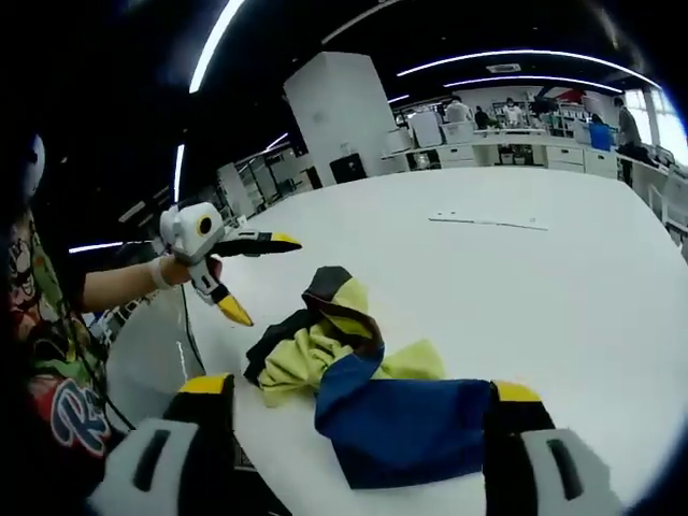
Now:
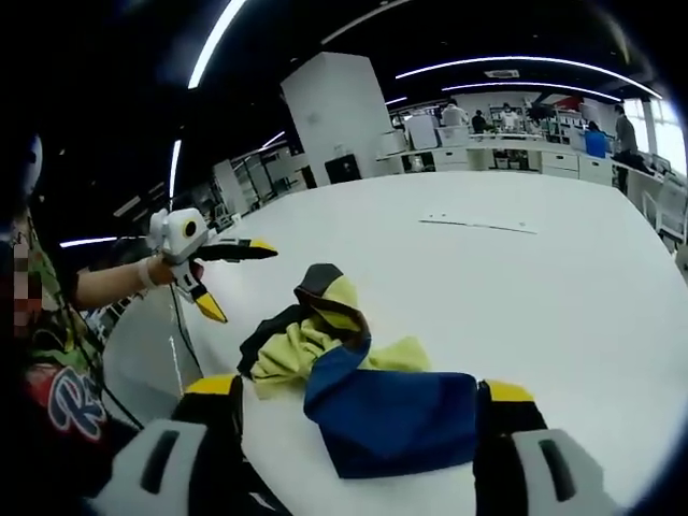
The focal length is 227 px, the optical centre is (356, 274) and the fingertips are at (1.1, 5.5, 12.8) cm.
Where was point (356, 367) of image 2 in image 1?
[369, 377]
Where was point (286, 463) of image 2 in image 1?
[295, 474]
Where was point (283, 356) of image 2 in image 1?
[291, 363]
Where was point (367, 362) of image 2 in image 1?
[380, 371]
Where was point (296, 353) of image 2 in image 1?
[304, 360]
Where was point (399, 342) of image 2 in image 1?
[413, 345]
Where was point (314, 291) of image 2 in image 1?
[323, 296]
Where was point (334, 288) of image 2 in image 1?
[344, 292]
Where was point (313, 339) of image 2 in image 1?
[322, 345]
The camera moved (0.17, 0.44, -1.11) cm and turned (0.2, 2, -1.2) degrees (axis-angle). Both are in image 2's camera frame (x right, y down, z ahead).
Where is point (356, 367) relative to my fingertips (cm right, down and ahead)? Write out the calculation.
Same point in image 1: (369, 377)
Lens distortion: too large to triangulate
Depth: about 17.3 cm
Right of the camera: about 0.0 cm
Down from the camera: about 7.5 cm
From the fingertips = (right, down, depth) - fingertips = (0.0, 7.5, 17.3) - (1.1, 5.5, 12.8) = (-1.1, 2.0, 4.5) cm
If I closed now, would that point be between the fingertips? no
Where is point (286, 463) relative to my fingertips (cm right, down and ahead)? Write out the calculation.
Same point in image 1: (295, 474)
Lens distortion: too large to triangulate
Depth: about 15.8 cm
Right of the camera: about -6.9 cm
Down from the camera: about 18.7 cm
From the fingertips = (right, down, depth) - fingertips = (-6.9, 18.7, 15.8) - (1.1, 5.5, 12.8) = (-8.0, 13.2, 3.0) cm
If I closed now, would that point be between the fingertips? no
